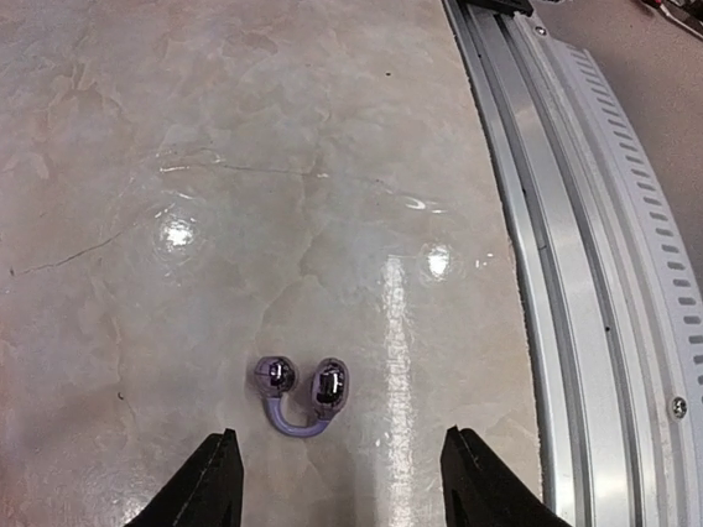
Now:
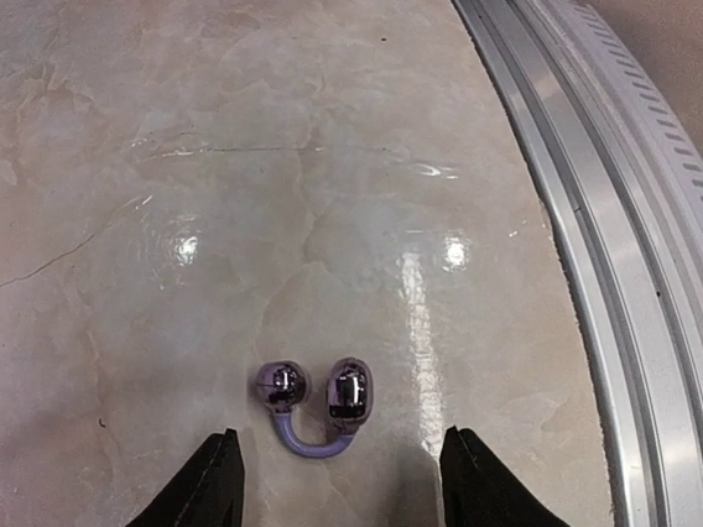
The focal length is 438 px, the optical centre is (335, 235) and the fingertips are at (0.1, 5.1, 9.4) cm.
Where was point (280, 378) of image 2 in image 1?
[274, 370]
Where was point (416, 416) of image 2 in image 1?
[382, 410]
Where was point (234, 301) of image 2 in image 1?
[240, 302]
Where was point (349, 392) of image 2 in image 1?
[330, 386]
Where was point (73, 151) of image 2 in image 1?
[102, 153]
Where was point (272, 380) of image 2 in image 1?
[268, 370]
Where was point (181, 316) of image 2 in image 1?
[193, 311]
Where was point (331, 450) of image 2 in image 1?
[310, 432]
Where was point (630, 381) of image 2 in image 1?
[569, 401]
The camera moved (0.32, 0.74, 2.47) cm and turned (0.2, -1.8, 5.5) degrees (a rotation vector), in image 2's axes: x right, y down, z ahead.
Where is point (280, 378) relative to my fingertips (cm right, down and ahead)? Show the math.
Match in image 1: (274, 370)
Lens distortion: small
Without the rotation = (274, 370) rotated by (-0.2, 1.8, -5.5) degrees = (301, 376)
Parallax in x = 301 - 280 = 21 px
Pixels from centre = 301 - 335 = -34 px
Depth = (focal length · move right - pixels from centre · move ahead) / parallax = (438 · 0.32 - (-34) · 2.47) / 21 = (140.16 - (-83.98)) / 21 = 224.14 / 21 = 10.7 cm
Right of the camera = (x - centre x) · depth / focal length = (280 - 335) · 10.7 / 438 = -1.3 cm
Down from the camera = (y - centre y) · depth / focal length = (378 - 235) · 10.7 / 438 = 3.5 cm
Offset = (right, down, depth) - fingertips = (-1.3, 3.5, 10.7) - (0.1, 5.1, 9.4) = (-1.4, -1.6, 1.3) cm
Would the fingertips close on that exact spot? no
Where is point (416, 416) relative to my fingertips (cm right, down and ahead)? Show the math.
Match in image 1: (382, 410)
Lens distortion: too large to triangulate
Depth ≈ 10.9 cm
Right of the camera ≈ 2.2 cm
Down from the camera ≈ 4.8 cm
Offset = (right, down, depth) - fingertips = (2.2, 4.8, 10.9) - (0.1, 5.1, 9.4) = (2.1, -0.3, 1.5) cm
Would the fingertips close on that exact spot? maybe
